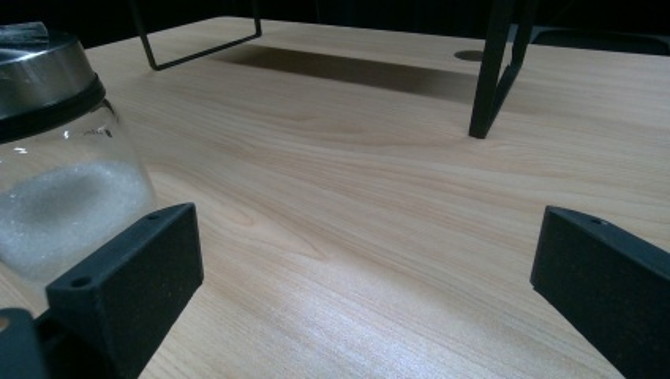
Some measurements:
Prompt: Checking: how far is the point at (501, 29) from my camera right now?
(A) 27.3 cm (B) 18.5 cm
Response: (A) 27.3 cm

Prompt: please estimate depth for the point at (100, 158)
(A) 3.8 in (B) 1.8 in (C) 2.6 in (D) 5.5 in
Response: (D) 5.5 in

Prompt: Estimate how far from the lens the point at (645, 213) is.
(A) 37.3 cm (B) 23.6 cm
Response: (B) 23.6 cm

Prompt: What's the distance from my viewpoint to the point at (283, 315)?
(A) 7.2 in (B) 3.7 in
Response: (A) 7.2 in

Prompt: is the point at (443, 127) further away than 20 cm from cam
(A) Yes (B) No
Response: (A) Yes

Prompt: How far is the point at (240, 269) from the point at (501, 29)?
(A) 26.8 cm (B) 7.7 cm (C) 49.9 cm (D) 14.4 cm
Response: (A) 26.8 cm

